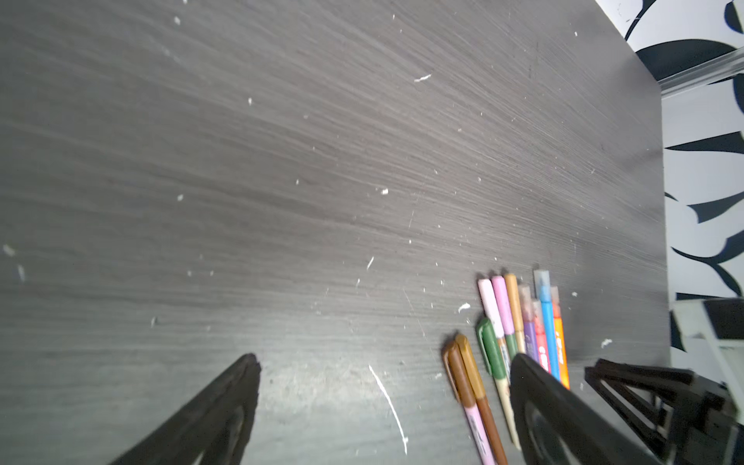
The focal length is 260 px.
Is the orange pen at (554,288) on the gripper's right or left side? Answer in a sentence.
For the orange pen at (554,288), it's right.
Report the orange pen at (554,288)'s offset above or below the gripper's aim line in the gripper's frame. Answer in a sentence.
Shift 12.5 centimeters down.
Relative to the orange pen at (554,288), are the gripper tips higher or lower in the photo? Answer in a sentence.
In the photo, the gripper tips appear lower than the orange pen at (554,288).
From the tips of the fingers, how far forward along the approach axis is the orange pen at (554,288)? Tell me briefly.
19.0 centimeters ahead.
